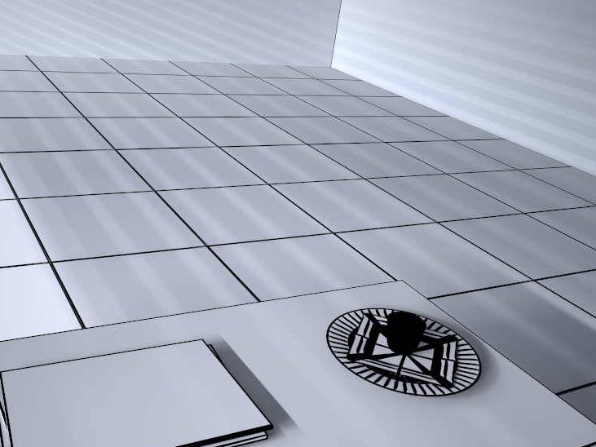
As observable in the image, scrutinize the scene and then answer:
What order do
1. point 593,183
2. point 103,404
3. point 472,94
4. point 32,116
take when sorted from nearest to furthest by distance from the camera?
1. point 103,404
2. point 32,116
3. point 593,183
4. point 472,94

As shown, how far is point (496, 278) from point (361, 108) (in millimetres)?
2854

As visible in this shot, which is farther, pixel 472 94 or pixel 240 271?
pixel 472 94

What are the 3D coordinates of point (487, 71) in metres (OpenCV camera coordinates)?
(1.43, -1.15, 5.38)

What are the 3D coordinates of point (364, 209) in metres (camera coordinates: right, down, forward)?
(0.32, -0.07, 3.49)

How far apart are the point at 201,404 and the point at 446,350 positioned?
1.86 ft

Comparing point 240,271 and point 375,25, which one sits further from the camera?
point 375,25

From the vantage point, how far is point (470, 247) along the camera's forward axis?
324cm

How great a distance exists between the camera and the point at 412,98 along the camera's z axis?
6.13 meters

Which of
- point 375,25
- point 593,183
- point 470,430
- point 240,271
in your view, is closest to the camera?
point 470,430

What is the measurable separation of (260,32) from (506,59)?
239cm

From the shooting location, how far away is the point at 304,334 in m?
1.59

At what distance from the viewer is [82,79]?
16.8ft

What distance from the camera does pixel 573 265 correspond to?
3.22 m

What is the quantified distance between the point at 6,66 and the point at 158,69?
1.20 metres

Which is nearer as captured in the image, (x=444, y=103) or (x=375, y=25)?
(x=444, y=103)

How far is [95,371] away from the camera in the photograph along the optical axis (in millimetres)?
1319

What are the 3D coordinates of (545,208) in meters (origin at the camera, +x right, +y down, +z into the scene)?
(1.33, -0.08, 3.91)

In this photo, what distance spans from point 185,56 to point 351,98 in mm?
1576

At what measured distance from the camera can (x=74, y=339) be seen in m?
1.44

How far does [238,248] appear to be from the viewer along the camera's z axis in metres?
2.87

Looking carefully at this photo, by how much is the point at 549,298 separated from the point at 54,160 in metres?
2.35

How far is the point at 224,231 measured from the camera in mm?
3005
